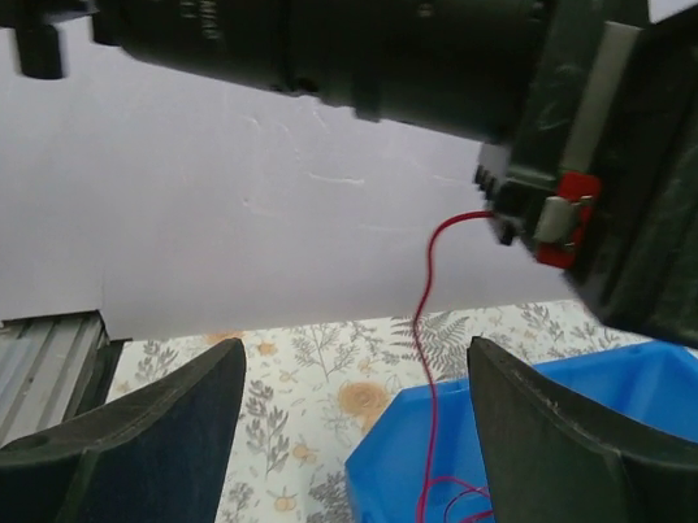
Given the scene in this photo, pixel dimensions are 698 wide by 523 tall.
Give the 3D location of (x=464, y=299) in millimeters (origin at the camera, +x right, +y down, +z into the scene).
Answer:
(144, 47, 633)

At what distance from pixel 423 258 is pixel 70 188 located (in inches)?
14.56

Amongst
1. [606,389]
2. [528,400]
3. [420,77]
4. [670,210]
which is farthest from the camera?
[606,389]

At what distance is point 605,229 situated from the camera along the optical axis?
0.298 ft

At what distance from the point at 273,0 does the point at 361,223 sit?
444mm

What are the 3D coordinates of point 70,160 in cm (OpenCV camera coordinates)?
(-25.5, -9.3, 47.5)

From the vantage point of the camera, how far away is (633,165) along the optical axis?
85 mm

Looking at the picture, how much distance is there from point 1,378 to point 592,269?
542mm

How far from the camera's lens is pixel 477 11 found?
10.8 centimetres

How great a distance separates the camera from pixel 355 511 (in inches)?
12.32

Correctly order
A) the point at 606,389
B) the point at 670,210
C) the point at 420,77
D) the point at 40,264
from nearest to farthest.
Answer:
the point at 670,210 → the point at 420,77 → the point at 606,389 → the point at 40,264

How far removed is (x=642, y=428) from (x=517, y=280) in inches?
22.67

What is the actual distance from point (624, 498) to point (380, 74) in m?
0.098

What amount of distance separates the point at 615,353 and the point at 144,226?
436 mm

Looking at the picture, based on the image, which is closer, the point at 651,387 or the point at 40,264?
the point at 651,387

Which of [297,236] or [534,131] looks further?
[297,236]

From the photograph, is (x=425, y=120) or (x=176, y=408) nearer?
(x=176, y=408)

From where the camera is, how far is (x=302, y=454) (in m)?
0.398

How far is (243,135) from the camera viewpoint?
491 mm

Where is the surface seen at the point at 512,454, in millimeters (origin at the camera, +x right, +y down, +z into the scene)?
(34, 40, 103)

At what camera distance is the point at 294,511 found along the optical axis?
0.354 metres

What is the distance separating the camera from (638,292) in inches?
3.05

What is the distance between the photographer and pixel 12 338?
1.735 ft
